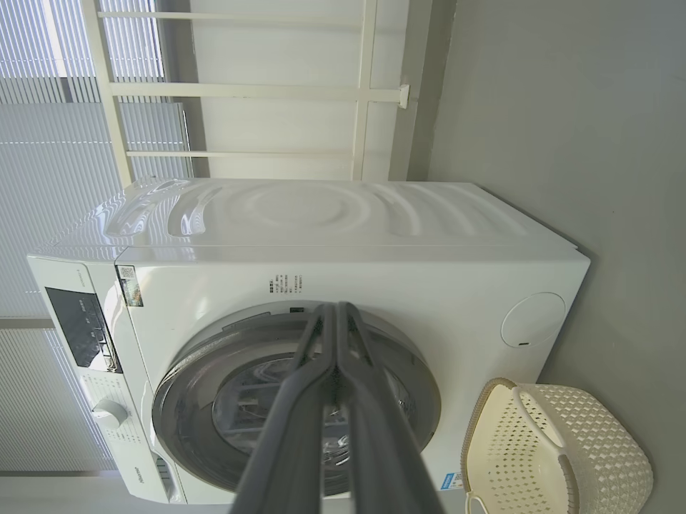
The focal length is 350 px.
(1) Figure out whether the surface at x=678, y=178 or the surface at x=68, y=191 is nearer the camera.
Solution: The surface at x=678, y=178.
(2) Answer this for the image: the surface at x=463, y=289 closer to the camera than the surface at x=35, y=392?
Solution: Yes.
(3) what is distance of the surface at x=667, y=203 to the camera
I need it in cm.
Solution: Approximately 42.4 cm.
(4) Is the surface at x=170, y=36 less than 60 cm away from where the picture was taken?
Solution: No.
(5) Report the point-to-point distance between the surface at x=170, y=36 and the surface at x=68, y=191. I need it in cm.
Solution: Approximately 64.7 cm.
